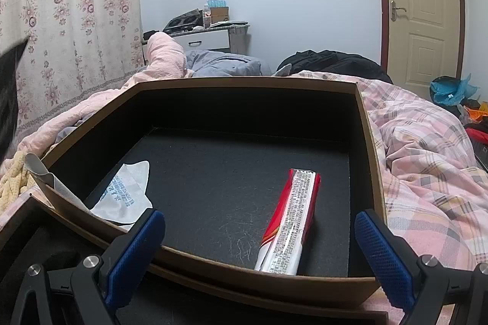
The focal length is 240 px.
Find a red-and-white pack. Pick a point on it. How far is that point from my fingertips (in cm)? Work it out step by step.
Where the fingertips would meet: at (259, 212), depth ≈ 12.9 cm
Red-and-white pack: at (292, 218), depth ≈ 14.9 cm
Forward = object depth - fingertip depth = 14.9 - 12.9 = 2.0 cm
Right of the fingertips ≈ 2.2 cm
Down from the fingertips ≈ 1.0 cm
Distance = sqrt(forward^2 + right^2 + down^2) = sqrt(2.0^2 + 2.2^2 + 1.0^2) = 3.1 cm
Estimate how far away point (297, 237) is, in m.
0.138
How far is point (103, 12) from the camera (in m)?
1.280
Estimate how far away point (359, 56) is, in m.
0.964
